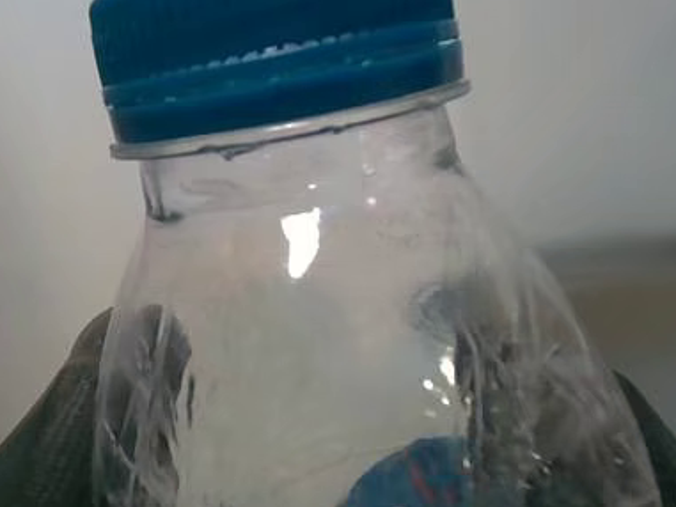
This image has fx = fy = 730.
<question>Checking: how far is pixel <268, 130> from my camera right now (mm)? Tell me briefly.</question>
<answer>Pixel <268, 130> sits about 64 millimetres away.</answer>
<question>Checking: how far is pixel <628, 397> from my camera right now (mm)? Tell me briefly.</question>
<answer>Pixel <628, 397> sits about 74 millimetres away.</answer>
<question>Checking: how far is pixel <155, 20> from my camera right now (mm)? Tell me briefly.</question>
<answer>Pixel <155, 20> sits about 60 millimetres away.</answer>
<question>Checking: how far is pixel <336, 96> from my camera right now (mm)? Tell me briefly.</question>
<answer>Pixel <336, 96> sits about 63 millimetres away.</answer>
<question>Checking: how far is pixel <258, 94> from my camera right now (mm)? Tell me briefly.</question>
<answer>Pixel <258, 94> sits about 62 millimetres away.</answer>
<question>Checking: how far is pixel <162, 46> from my camera right now (mm)? Tell me briefly.</question>
<answer>Pixel <162, 46> sits about 61 millimetres away.</answer>
<question>From this vantage point, how far off is pixel <162, 61> (mm)? Tell me briefly.</question>
<answer>It's about 62 millimetres away.</answer>
